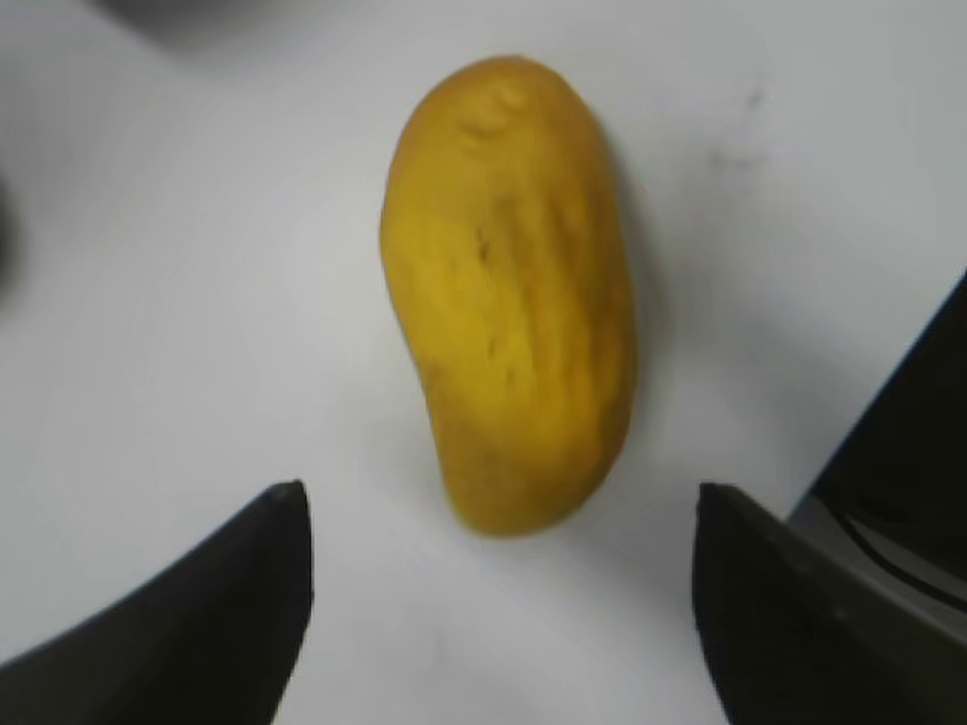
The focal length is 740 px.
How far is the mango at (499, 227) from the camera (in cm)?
17.3
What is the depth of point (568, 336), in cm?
15.9
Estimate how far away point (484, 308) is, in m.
0.16
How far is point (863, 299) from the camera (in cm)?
20.3
